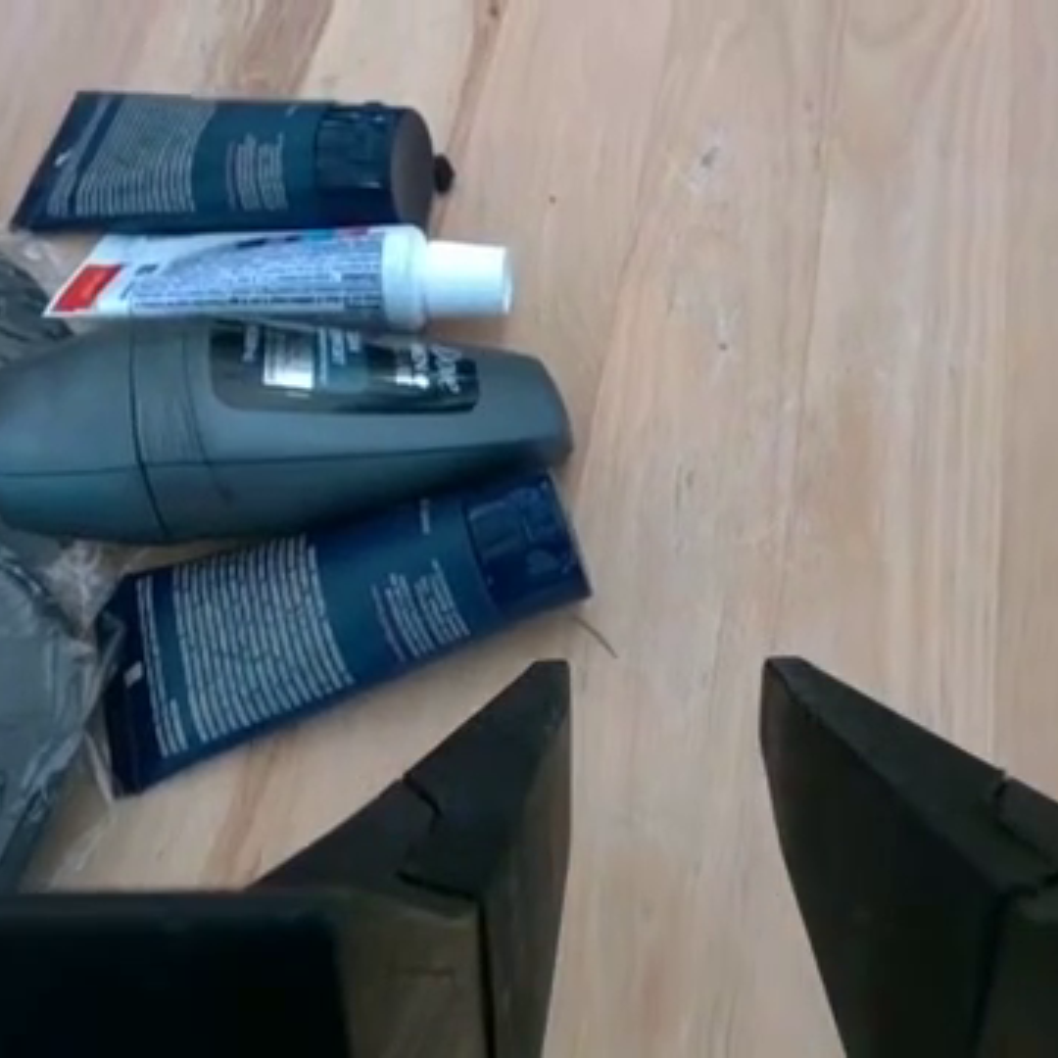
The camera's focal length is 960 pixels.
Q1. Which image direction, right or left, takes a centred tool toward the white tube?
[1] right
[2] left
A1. [2]

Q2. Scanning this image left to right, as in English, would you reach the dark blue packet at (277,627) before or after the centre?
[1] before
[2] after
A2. [1]

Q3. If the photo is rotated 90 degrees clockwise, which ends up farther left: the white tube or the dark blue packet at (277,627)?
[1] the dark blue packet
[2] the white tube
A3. [1]

